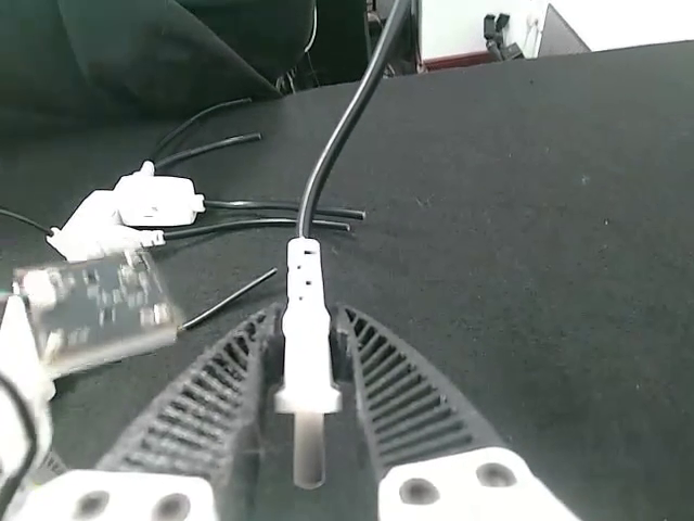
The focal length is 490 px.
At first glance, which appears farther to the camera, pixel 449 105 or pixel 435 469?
pixel 449 105

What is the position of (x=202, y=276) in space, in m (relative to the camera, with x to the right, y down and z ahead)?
(-0.084, 0.014, 0.298)

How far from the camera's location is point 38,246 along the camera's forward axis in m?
0.341

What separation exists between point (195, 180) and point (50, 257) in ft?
0.356

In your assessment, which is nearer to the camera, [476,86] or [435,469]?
[435,469]

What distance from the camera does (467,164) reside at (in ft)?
1.053

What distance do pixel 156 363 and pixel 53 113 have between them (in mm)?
277

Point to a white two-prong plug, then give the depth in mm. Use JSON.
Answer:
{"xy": [306, 358], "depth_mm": 118}

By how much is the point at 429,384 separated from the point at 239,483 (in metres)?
0.041

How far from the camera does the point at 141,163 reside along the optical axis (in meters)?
0.388

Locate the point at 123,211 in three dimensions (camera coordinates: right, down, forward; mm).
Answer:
(-144, -27, 327)

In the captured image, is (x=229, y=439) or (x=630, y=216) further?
(x=630, y=216)

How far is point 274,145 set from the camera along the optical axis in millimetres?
373

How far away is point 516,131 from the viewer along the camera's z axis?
0.334m

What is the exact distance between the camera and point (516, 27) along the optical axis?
1319 millimetres

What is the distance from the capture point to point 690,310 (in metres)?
0.228

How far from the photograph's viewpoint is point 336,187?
32.9 centimetres

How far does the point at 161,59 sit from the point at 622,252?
0.342m
